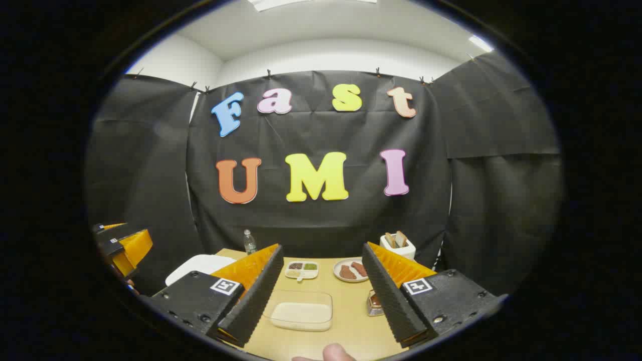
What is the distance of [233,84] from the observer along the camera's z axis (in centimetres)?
85.7

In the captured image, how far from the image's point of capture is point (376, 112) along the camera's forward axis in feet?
3.203

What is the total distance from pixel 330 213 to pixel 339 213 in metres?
0.051

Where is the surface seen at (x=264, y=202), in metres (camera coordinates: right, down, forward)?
(-0.354, 0.127, 0.935)

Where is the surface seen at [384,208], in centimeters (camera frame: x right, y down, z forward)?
(39.0, 17.0, 95.2)

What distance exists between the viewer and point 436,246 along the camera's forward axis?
3.082ft

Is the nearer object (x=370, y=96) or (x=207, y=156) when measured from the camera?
(x=207, y=156)

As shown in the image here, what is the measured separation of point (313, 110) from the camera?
95.6 centimetres

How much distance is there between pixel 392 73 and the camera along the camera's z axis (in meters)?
0.982

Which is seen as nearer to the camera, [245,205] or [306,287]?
[306,287]

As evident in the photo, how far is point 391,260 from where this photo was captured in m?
0.102

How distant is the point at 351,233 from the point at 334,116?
85.8cm

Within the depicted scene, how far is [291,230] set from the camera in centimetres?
93.3

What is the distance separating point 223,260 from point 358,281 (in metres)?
0.592

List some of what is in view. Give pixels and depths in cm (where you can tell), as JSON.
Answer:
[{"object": "meat plate", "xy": [351, 271], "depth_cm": 69.0}, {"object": "rice cooker", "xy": [198, 265]}, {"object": "toaster", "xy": [398, 244], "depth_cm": 67.3}, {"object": "sectioned dish", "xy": [301, 269], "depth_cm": 71.2}]

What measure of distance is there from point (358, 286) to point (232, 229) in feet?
2.771

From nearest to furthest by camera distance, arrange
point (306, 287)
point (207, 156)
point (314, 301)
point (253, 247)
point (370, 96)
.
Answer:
point (314, 301), point (306, 287), point (253, 247), point (207, 156), point (370, 96)

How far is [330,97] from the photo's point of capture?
0.963 m
